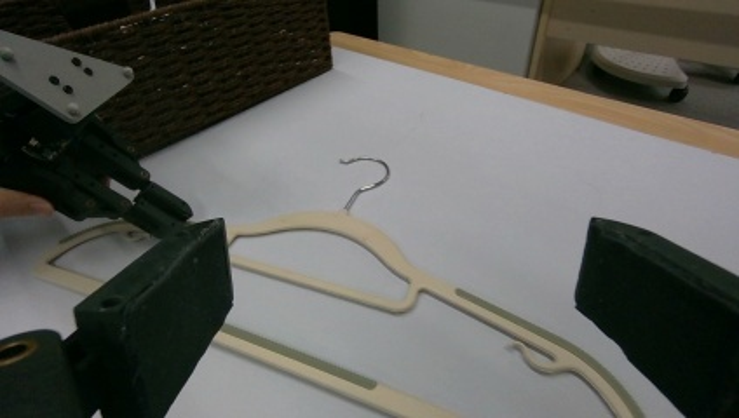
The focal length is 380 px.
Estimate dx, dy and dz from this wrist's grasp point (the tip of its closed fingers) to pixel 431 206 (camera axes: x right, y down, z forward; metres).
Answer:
(0.042, -0.008, 0.196)

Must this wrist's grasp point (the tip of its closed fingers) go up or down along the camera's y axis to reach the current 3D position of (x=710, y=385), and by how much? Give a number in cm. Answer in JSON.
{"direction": "down", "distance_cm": 2.3}

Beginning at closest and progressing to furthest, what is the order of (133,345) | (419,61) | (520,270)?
1. (133,345)
2. (520,270)
3. (419,61)

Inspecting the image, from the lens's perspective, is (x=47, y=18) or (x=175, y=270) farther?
(x=47, y=18)

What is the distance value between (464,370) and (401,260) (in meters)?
0.09

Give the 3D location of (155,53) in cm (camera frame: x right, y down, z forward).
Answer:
(-20.3, -14.8, 35.8)

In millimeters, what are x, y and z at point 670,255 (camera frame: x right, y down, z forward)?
(57, 9, 72)

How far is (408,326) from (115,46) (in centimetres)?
34.6

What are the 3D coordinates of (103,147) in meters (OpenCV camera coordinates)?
(-0.195, -0.045, 0.276)

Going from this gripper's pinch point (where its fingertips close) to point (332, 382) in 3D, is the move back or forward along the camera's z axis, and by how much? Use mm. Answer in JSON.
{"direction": "forward", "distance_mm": 97}

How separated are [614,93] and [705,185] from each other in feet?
5.23

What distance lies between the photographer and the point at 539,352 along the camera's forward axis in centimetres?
21.2

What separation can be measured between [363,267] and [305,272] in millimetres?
41

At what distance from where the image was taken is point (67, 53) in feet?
0.73

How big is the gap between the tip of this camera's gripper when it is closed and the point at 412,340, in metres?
0.13

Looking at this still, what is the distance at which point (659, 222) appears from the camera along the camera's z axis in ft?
0.91

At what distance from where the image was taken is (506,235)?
280mm

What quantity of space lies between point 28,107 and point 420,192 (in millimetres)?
269

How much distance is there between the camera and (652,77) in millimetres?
1508

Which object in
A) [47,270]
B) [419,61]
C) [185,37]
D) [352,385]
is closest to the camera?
[352,385]

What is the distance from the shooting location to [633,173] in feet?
1.05

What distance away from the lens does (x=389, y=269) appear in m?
0.26

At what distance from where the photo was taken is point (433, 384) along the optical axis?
0.671 ft

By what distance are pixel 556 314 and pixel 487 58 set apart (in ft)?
4.80

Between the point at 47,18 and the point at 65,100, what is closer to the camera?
the point at 65,100

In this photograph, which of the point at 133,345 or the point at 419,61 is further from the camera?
the point at 419,61

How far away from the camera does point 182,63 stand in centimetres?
37.9
